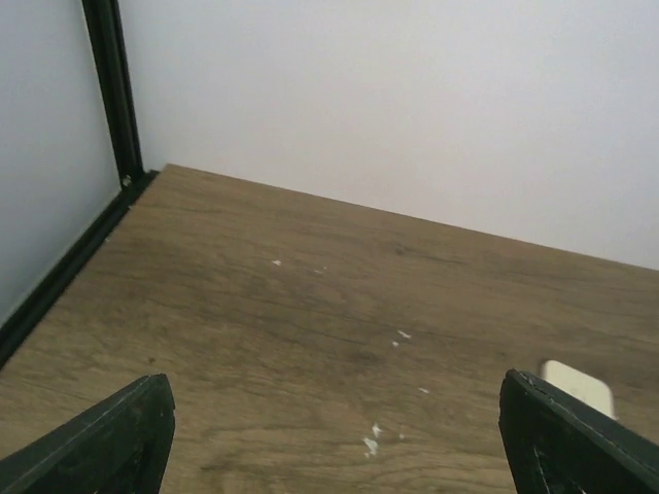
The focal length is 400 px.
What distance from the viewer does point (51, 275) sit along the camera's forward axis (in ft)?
1.59

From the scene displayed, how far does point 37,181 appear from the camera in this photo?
1.490 feet

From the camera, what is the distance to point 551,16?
44.0 centimetres

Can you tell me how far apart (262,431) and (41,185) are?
0.38 metres

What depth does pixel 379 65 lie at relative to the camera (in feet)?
1.64

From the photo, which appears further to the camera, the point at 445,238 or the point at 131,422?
the point at 445,238

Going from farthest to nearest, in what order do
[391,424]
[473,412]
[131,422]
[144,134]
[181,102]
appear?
[144,134] > [181,102] > [473,412] > [391,424] > [131,422]

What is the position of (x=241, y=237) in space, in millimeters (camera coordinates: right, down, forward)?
(-125, -18, 549)

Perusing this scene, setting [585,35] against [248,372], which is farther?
[585,35]

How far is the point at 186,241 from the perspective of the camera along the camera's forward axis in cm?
52.4

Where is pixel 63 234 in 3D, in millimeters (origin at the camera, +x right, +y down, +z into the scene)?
(-353, -21, 521)

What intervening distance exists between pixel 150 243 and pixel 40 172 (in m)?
0.14

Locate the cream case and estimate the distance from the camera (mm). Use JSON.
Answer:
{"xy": [577, 385], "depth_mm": 455}

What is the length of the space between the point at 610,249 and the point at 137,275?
71.1cm

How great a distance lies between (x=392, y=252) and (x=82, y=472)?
536mm

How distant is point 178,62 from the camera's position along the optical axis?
20.71 inches

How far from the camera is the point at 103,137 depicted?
22.25 inches

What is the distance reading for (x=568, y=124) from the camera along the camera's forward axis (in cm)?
52.1
